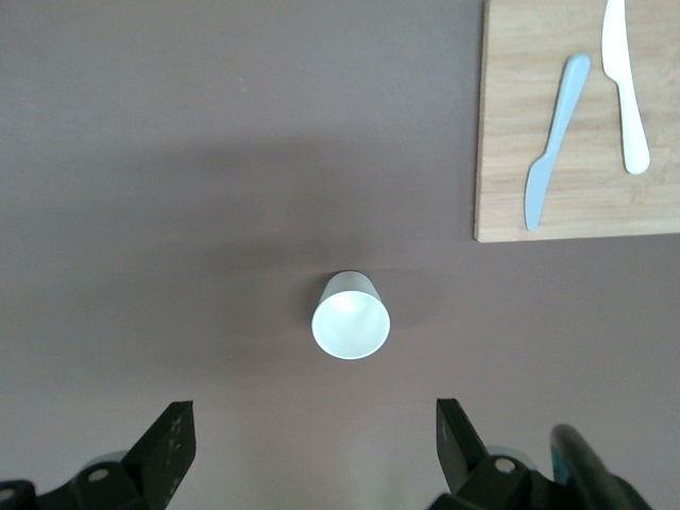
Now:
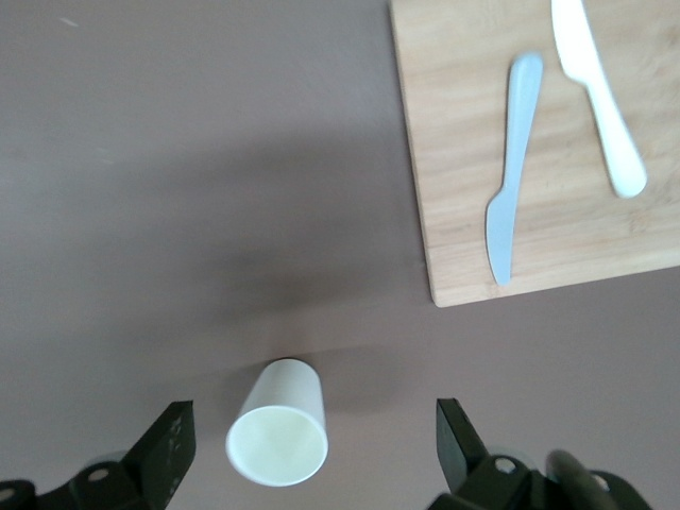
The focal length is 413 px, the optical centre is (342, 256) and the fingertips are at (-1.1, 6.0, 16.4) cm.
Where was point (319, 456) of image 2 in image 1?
[381, 336]
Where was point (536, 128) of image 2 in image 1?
[576, 111]
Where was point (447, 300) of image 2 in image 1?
[487, 237]
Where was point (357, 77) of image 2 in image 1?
[450, 53]
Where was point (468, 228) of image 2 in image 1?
[513, 182]
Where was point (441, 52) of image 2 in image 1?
[518, 43]
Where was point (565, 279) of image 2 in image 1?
[578, 233]
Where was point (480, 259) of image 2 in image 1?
[518, 208]
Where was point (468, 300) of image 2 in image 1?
[503, 239]
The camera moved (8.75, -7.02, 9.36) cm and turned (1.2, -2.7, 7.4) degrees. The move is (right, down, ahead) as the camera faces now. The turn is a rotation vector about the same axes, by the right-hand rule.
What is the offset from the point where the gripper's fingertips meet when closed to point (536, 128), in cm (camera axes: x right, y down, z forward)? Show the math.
In image 1: (576, 111)
Lens distortion: small
With the camera's turn undone = (576, 111) rotated by (-1.2, 2.7, -7.4) degrees = (580, 86)
Disparity in x = 580 − 536 = 44 px
Pixels from centre = 580 − 342 = 238 px
Depth = (focal length × move right − pixels from centre × move ahead) / disparity = (413 × 8.75 − 238 × 9.36) / 44 = (3613.75 − 2227.68) / 44 = 1386.07 / 44 = 31.5 cm
Right of the camera ≈ 14.9 cm
Down from the camera ≈ -9.9 cm
Offset = (right, down, depth) − fingertips = (14.9, -9.9, 31.5) − (-1.1, 6.0, 16.4) = (16.0, -15.9, 15.1) cm
Between the fingers? no
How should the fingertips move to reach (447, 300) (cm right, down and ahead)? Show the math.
In image 1: (487, 237)
Lens distortion: small
With the camera's turn undone = (487, 237) rotated by (-1.2, 2.7, -7.4) degrees = (506, 225)
Disparity in y = 225 − 300 = -75 px
Pixels from centre = 225 − 256 = -31 px
Depth = (focal length × move down − pixels from centre × move ahead) / disparity = (413 × (-7.02) − (-31) × 9.36) / (-75) = (-2899.26 − (-290.16)) / (-75) = -2609.1 / (-75) = 34.8 cm
Right of the camera = (x − centre x) × depth / focal length = (447 − 342) × 34.8 / 413 = 8.8 cm
Down from the camera = (y − centre y) × depth / focal length = (300 − 256) × 34.8 / 413 = 3.7 cm
Offset = (right, down, depth) − fingertips = (8.8, 3.7, 34.8) − (-1.1, 6.0, 16.4) = (9.9, -2.3, 18.4) cm
Between the fingers? no
